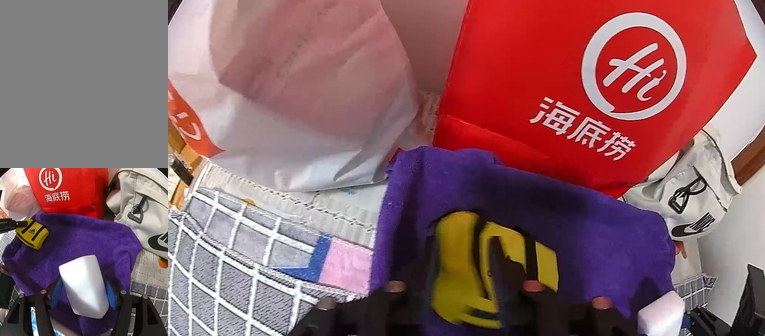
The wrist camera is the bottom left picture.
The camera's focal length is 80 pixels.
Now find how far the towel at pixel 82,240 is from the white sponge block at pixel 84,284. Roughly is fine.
Approximately 12 cm.
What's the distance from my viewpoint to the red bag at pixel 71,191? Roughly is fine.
Somewhere near 14 cm.
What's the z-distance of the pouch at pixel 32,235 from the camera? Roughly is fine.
Estimated at 17 cm.
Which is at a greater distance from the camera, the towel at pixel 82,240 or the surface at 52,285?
Looks like the towel at pixel 82,240.
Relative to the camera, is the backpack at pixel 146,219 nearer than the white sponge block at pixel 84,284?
no
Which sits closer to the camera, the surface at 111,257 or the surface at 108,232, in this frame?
the surface at 111,257
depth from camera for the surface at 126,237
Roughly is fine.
The depth is 14 cm.
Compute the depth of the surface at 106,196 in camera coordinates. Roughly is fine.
About 17 cm.
